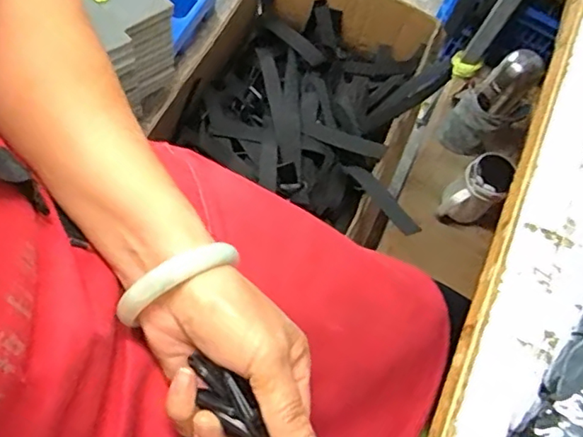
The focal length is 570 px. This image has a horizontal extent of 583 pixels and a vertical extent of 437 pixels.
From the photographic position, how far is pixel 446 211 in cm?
99.2

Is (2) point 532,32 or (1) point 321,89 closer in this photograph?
(1) point 321,89

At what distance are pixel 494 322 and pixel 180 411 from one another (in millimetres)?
200

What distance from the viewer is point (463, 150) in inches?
42.03

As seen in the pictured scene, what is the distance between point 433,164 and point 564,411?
0.78 metres

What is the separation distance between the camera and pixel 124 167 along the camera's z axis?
0.29 m

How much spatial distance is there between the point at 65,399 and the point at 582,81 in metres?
0.42

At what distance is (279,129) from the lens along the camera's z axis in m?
0.83

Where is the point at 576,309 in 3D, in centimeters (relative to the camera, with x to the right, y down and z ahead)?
(17.9, 5.7, 36.9)

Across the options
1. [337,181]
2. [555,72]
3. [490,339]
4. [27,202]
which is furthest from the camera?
[337,181]

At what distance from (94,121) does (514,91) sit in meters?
0.77

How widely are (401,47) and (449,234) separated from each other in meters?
0.34

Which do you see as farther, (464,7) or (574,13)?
(464,7)

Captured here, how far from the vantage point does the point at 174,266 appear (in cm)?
27.1

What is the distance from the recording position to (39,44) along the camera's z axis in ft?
0.97

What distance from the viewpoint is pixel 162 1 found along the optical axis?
3.009 ft

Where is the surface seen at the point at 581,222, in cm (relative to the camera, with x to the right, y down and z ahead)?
(19.3, 0.3, 39.2)

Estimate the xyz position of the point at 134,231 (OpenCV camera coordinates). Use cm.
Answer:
(-8.3, 0.7, 29.2)

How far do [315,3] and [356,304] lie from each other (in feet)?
2.17

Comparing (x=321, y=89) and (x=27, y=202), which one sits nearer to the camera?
(x=27, y=202)

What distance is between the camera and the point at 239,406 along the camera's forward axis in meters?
0.27

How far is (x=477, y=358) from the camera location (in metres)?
0.35

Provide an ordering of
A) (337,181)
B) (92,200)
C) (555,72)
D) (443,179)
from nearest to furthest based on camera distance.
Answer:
(92,200) < (555,72) < (337,181) < (443,179)
